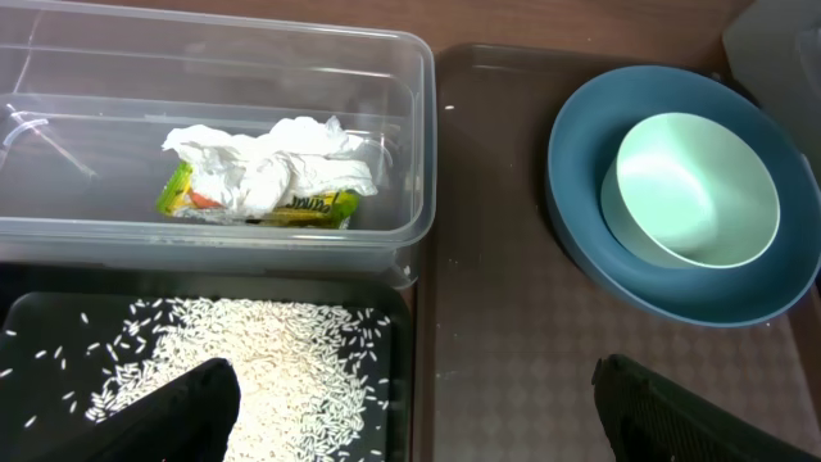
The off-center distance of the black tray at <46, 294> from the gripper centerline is 23.9 cm to the left.
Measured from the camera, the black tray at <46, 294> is 26.9 cm away.
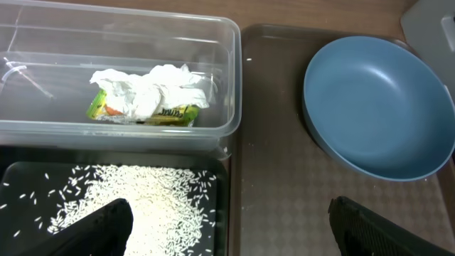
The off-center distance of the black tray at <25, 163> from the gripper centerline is 23.9 cm to the left.
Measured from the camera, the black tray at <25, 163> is 26.9 cm away.
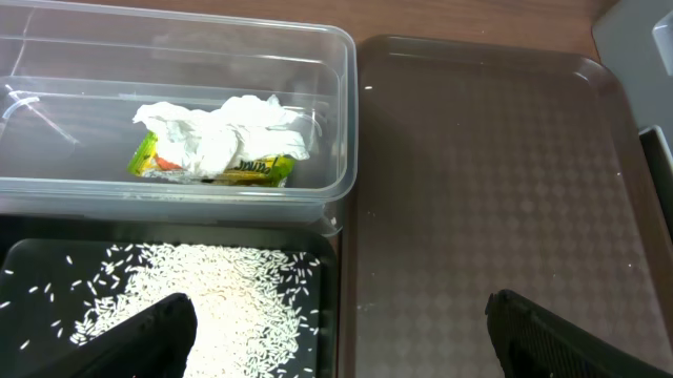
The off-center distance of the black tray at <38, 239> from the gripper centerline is 23.9 cm to the left.
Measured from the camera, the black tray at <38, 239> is 26.9 cm away.
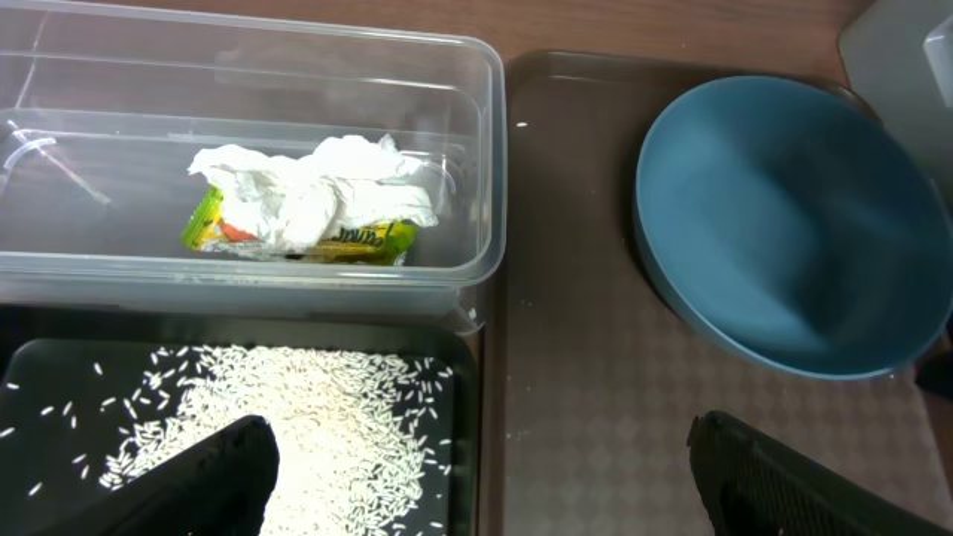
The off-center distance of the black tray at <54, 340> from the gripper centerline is 24.0 cm to the left.
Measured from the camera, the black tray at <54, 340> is 26.9 cm away.
